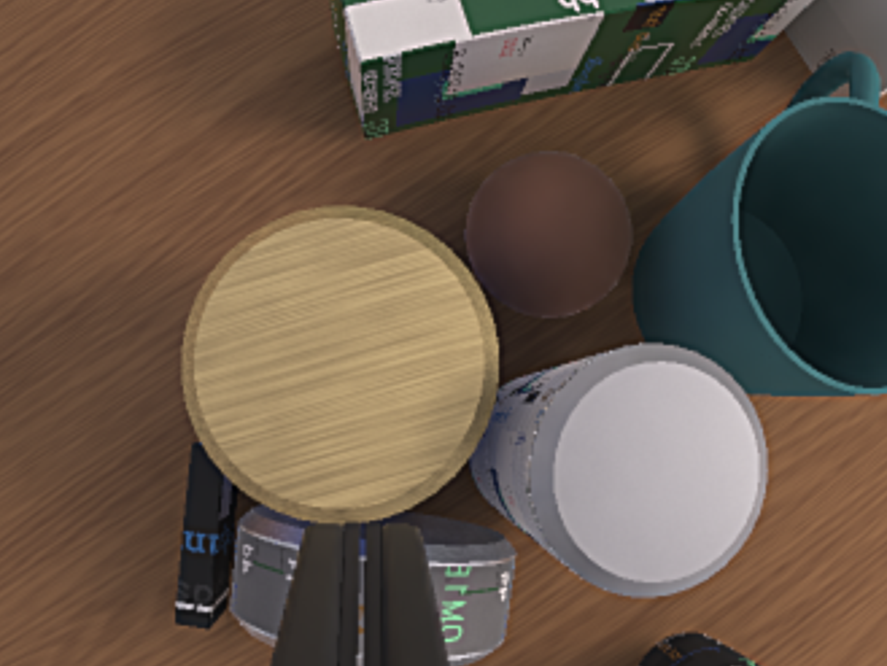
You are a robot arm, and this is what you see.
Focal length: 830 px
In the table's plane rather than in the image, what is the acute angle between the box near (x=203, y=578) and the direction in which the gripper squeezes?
85°
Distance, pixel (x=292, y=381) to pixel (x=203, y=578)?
4 in
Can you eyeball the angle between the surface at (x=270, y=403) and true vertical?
90°
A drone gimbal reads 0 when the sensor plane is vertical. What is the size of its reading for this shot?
83°
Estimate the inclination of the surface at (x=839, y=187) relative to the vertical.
2°
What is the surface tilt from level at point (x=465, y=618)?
38°
